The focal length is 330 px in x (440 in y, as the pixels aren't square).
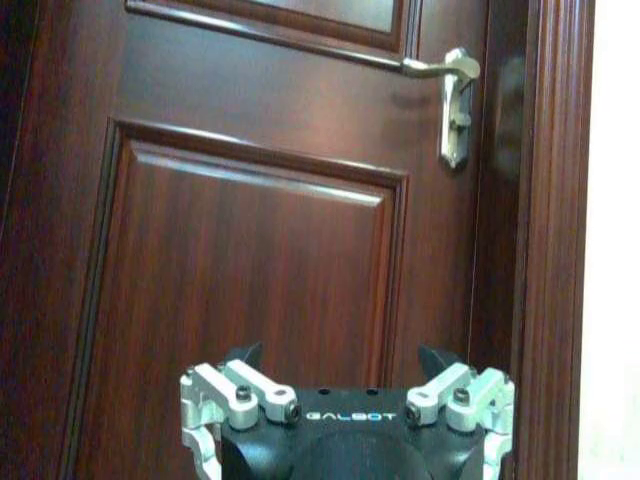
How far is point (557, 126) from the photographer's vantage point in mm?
408

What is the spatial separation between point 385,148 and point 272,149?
0.572 feet

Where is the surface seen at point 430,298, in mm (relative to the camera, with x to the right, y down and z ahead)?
(160, 62, 494)

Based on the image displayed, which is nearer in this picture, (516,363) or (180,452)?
(516,363)

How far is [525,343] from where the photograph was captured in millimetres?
390

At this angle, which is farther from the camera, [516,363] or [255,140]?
[255,140]

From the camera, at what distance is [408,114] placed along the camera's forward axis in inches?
20.13

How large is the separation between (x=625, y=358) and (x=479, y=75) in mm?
359

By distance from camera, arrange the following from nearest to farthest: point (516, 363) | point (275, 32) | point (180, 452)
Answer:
1. point (516, 363)
2. point (180, 452)
3. point (275, 32)

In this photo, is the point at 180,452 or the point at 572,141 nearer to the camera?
the point at 572,141

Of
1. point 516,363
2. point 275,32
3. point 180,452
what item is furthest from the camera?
point 275,32

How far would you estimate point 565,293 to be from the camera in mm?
388

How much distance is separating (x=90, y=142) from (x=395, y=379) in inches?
20.26

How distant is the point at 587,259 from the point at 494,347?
14.6 centimetres

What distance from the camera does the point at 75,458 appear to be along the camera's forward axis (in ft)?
1.42

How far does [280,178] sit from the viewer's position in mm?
485

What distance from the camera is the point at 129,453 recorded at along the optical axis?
441mm

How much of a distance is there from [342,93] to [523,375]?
0.38m

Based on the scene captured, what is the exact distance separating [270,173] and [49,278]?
1.060 ft

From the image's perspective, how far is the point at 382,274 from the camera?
0.49m

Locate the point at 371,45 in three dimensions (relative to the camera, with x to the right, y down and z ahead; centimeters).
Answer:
(7.3, -23.9, 51.5)

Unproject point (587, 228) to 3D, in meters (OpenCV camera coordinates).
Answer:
(0.343, -0.016, 0.421)

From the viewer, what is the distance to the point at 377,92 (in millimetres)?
509
